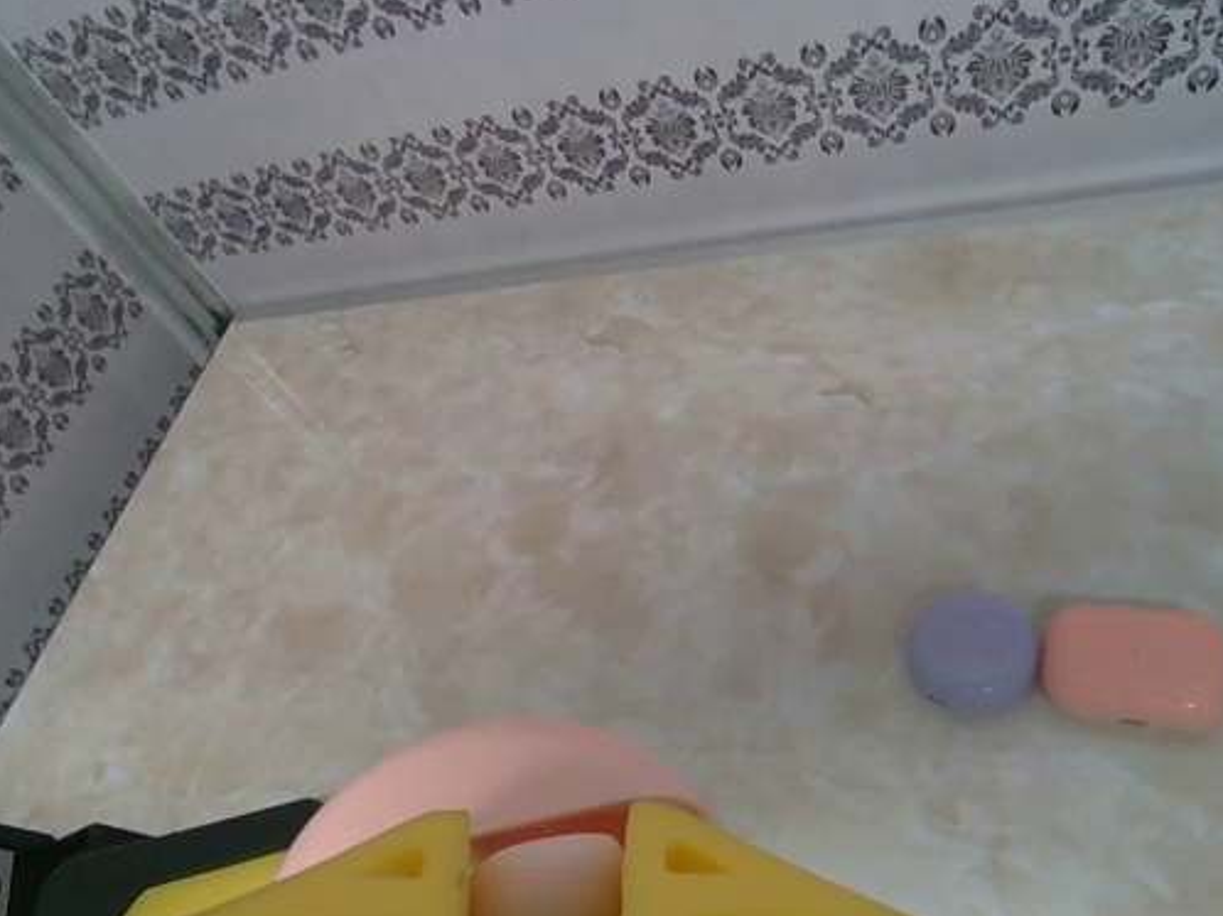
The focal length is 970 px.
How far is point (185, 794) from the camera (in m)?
0.525
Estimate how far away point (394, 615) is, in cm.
53.9
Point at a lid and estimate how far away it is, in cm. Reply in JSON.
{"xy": [492, 774], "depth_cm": 9.8}
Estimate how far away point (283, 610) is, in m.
0.577
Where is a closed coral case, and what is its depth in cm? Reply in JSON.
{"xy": [1135, 664], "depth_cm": 35.0}
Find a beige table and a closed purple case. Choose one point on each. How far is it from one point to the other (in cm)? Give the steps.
Beige table: pixel (615, 492), depth ≈ 52.6 cm
Closed purple case: pixel (973, 649), depth ≈ 37.7 cm
Offset in the image plane ≈ 14.4 cm
Depth offset = 52.6 - 37.7 = 14.9 cm
Total distance = √(offset in the image plane² + depth offset²) = √(14.4² + 14.9²) = 20.7 cm
